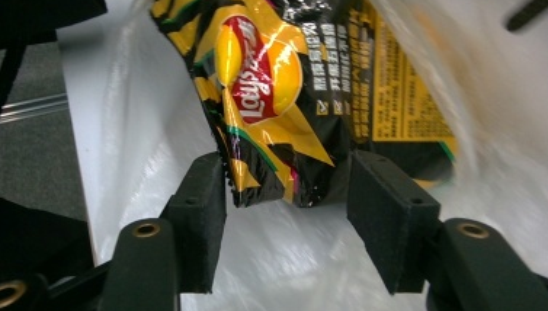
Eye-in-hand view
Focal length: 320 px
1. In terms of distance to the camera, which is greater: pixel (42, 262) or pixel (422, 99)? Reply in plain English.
That would be pixel (42, 262).
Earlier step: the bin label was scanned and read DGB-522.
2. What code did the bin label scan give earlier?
DGB-522
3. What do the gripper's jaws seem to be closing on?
They are at the lower end of a shiny black and yellow Lay's packet.
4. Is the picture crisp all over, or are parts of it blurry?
Blurry toward the right side
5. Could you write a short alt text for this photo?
A black two-jaw gripper at a black and yellow Lay's packet, with translucent white plastic around it.
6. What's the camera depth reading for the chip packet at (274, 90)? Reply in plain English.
Looks like 11.3 centimeters.
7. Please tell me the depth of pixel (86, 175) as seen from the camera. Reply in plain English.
Somewhere near 17.5 centimeters.
